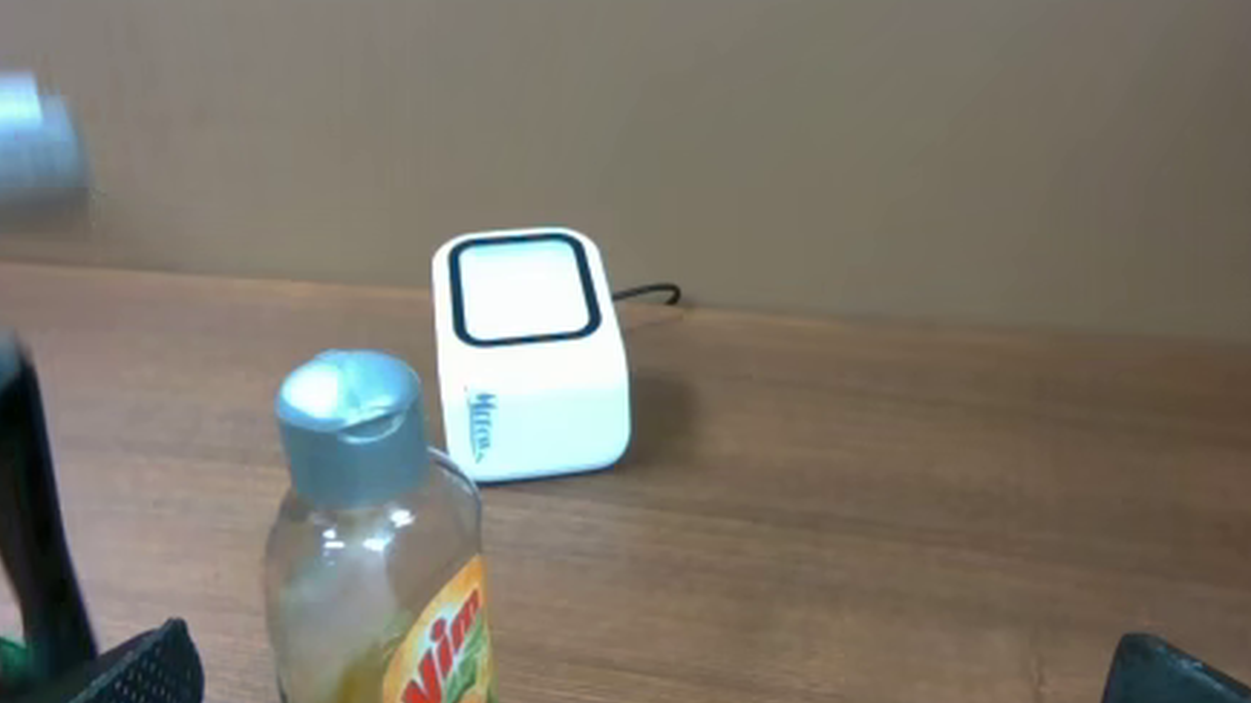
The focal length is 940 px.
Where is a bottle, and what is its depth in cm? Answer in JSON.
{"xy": [376, 577], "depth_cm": 20.7}
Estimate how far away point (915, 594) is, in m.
0.38
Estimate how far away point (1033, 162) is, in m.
0.56
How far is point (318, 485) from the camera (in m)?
0.20
